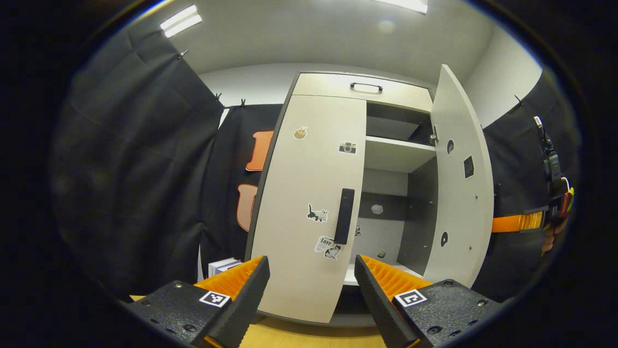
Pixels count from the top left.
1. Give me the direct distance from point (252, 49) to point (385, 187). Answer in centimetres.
234.5 centimetres
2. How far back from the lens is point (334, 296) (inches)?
13.7 inches
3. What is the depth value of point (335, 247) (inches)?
15.4 inches
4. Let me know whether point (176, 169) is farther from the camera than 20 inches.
yep
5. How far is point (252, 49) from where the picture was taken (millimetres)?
1617 millimetres
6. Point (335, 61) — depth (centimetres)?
173.6 centimetres
